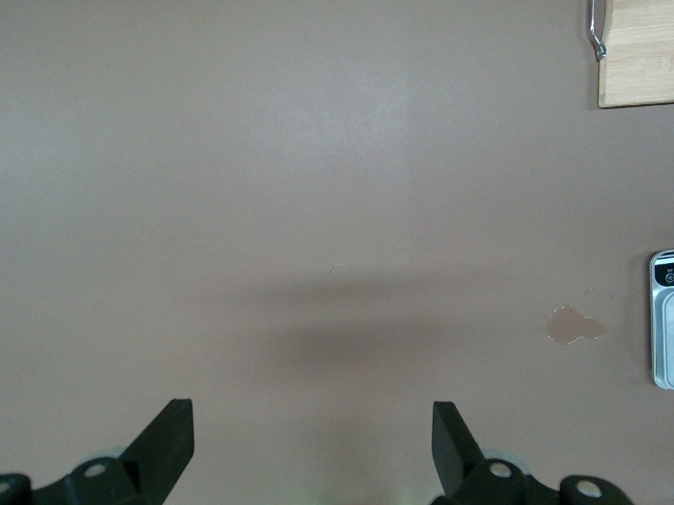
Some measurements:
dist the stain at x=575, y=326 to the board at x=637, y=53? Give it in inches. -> Around 15 inches, point to point.
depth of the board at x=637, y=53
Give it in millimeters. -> The depth is 525 millimeters.
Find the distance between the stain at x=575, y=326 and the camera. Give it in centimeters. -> About 59 centimeters.
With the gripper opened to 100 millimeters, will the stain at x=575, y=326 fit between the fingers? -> Yep
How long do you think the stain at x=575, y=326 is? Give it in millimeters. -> That's around 72 millimeters.
